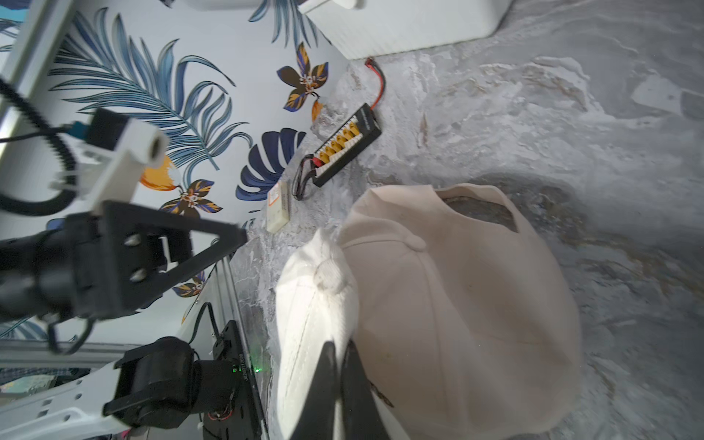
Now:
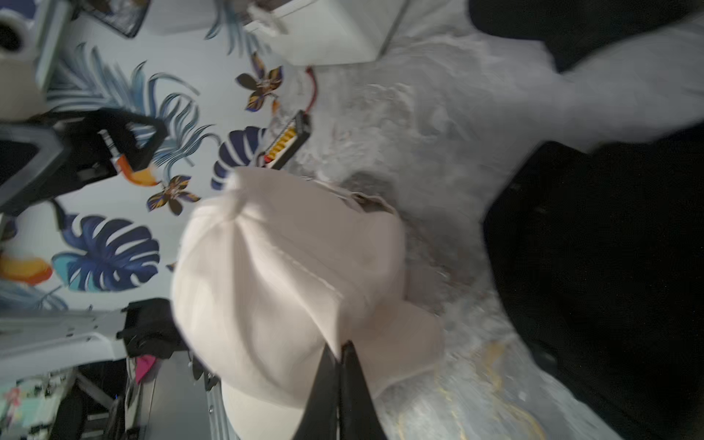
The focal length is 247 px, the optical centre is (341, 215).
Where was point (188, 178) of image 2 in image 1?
[211, 184]
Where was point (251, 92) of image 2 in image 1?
[292, 89]
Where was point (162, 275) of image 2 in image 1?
[168, 300]
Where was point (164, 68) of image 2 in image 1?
[198, 50]
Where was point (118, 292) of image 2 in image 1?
[112, 320]
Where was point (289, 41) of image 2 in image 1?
[359, 20]
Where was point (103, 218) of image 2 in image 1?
hidden
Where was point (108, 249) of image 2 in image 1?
hidden
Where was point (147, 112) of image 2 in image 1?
[173, 100]
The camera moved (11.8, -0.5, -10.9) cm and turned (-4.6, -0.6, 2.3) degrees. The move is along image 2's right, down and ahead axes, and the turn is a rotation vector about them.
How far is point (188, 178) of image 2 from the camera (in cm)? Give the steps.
In image 1: (211, 184)
Lens distortion: small
Without the rotation = (211, 184) rotated by (4.6, 0.6, -2.3) degrees = (211, 169)
Shift in x = 211 - 188 = 23 px
Pixels from centre = 211 - 341 = -130 px
Depth = (focal length * move right - pixels from centre * move ahead) / shift = (247 * 11.8 - (-130) * (-10.9)) / 23 = (2914.6 - 1417) / 23 = 1497.6 / 23 = 65.1 cm
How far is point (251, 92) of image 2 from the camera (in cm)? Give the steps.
In image 1: (292, 89)
Lens distortion: small, but non-square pixels can throw off triangulation
Depth by eye ≈ 63.4 cm
